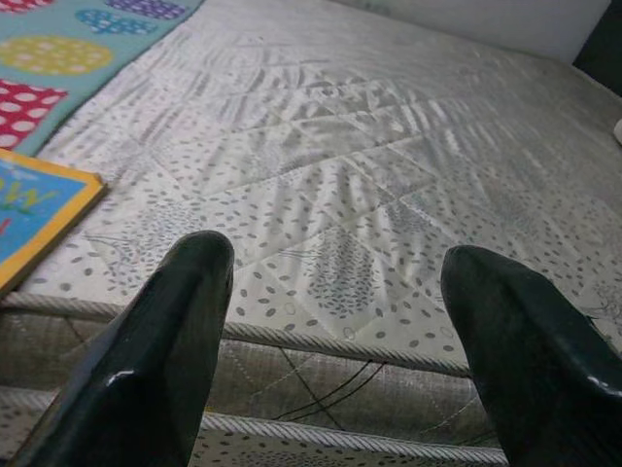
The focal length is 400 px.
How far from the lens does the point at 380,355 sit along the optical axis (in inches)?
11.26

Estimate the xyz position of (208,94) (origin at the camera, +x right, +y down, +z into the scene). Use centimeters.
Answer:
(-14.7, -19.0, 54.2)

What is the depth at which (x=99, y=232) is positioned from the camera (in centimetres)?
31.4

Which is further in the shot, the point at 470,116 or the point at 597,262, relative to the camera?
the point at 470,116

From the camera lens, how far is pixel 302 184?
0.43m

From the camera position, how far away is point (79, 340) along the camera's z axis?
25.6cm

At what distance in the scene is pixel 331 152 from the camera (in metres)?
0.50

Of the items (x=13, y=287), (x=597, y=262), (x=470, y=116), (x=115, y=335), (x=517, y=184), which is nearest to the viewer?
(x=115, y=335)

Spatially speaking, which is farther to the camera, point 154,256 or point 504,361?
point 154,256

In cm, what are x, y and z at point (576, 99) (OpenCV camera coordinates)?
(69.9, -35.9, 105.8)

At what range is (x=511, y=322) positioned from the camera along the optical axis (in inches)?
2.78

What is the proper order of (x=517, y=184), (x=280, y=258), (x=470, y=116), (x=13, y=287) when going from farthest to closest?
(x=470, y=116)
(x=517, y=184)
(x=280, y=258)
(x=13, y=287)

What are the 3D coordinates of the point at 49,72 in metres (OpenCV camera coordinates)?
(-0.325, -0.197, 0.481)

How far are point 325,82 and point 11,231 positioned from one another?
0.53 m

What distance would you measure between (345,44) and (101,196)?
0.73 meters

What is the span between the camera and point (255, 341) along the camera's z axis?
0.27 metres

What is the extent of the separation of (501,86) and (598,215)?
545 millimetres

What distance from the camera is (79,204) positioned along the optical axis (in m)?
0.32

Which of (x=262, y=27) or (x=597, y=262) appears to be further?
(x=262, y=27)

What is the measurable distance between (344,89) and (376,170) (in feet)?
0.83

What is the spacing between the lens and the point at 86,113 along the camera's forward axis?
0.44 metres

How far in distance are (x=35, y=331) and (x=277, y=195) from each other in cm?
23.0

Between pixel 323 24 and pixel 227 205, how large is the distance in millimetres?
794
